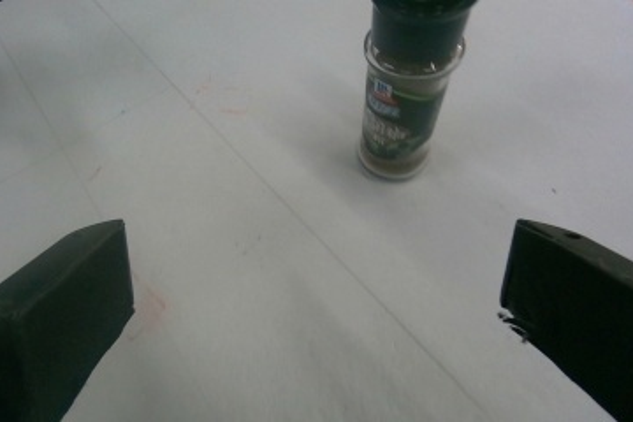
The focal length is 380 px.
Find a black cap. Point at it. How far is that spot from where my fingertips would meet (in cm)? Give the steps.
Where the fingertips would meet: pixel (310, 233), depth ≈ 11.2 cm
Black cap: pixel (417, 25), depth ≈ 14.3 cm
Forward = object depth - fingertip depth = 14.3 - 11.2 = 3.1 cm
Right of the fingertips ≈ 4.3 cm
Down from the fingertips ≈ -7.6 cm
Straight-line distance = √(forward² + right² + down²) = √(3.1² + 4.3² + (-7.6)²) = 9.3 cm
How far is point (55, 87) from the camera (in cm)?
30.6
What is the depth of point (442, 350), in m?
0.172
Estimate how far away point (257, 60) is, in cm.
29.4
